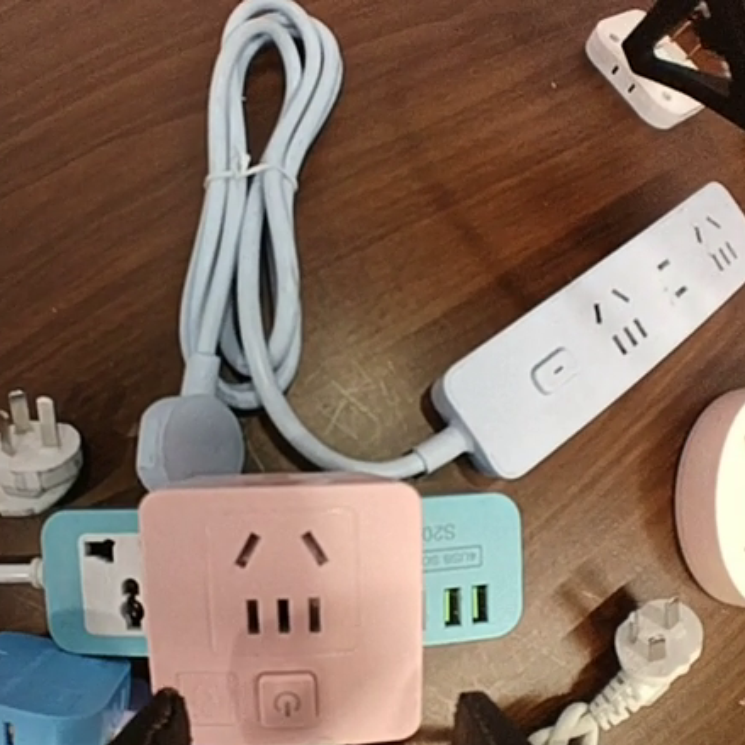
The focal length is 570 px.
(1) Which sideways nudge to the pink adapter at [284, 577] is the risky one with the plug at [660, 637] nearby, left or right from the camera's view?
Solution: right
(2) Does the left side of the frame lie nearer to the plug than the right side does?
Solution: no
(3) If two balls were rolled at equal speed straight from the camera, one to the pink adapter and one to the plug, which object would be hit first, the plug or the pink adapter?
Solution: the pink adapter
